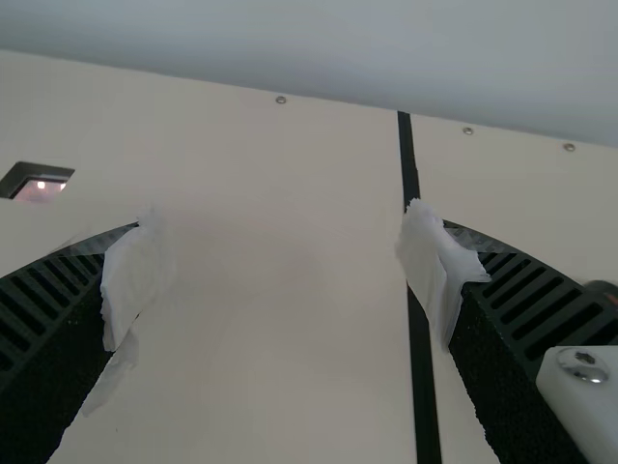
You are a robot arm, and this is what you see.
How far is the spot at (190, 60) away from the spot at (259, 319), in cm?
42.0 cm or so.
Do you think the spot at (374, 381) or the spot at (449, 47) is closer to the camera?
The spot at (374, 381), it seems.
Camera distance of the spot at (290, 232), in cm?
Roughly 37.4 cm from the viewpoint.
